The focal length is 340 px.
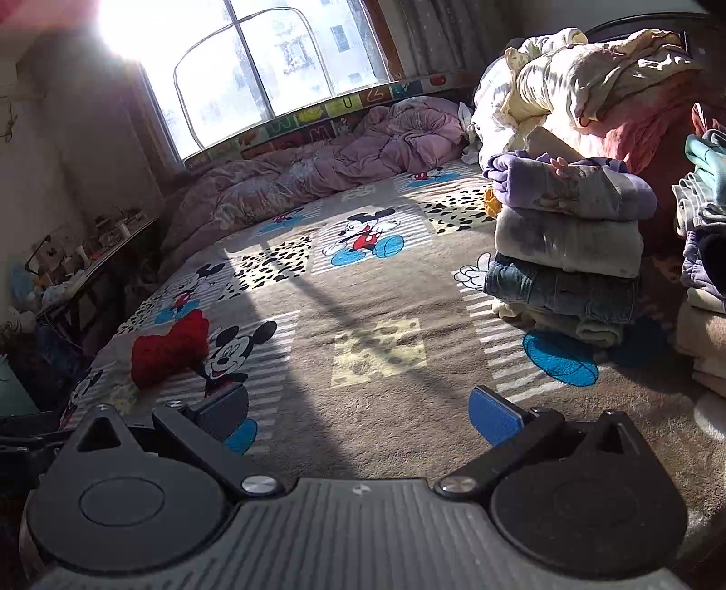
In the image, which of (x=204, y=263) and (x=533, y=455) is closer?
(x=533, y=455)

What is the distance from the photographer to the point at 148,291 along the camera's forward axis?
162.2cm

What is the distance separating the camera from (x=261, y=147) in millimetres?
1624

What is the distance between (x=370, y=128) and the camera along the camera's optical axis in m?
1.497

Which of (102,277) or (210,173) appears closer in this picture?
(210,173)

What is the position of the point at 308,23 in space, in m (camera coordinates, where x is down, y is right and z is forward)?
(-1.525, -0.269, 1.330)

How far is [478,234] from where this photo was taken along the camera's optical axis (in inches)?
28.00

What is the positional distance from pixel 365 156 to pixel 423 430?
1343 mm

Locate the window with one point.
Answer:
(272,59)

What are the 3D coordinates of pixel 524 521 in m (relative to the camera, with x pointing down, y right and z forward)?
(0.035, 0.027, 0.043)

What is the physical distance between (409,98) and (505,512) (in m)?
1.707

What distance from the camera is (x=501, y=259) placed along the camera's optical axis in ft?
1.472

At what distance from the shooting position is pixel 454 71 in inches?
55.45

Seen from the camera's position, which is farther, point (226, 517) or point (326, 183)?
point (326, 183)

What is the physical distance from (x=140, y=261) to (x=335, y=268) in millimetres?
1566

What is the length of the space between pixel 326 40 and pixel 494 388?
186.7 centimetres

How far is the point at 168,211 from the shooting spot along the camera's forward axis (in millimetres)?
1777

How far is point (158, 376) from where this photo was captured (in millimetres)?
614
